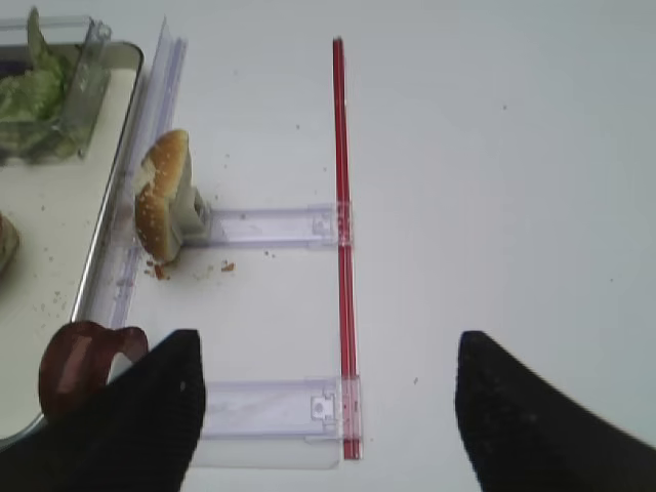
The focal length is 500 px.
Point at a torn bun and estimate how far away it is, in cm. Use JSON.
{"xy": [169, 207], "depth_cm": 32.4}
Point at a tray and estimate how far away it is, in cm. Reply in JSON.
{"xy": [57, 202], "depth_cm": 41.8}
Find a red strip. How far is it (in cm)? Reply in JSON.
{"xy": [346, 320], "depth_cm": 35.9}
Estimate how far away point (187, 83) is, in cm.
49.5
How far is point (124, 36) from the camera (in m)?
0.533
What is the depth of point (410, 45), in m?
0.519
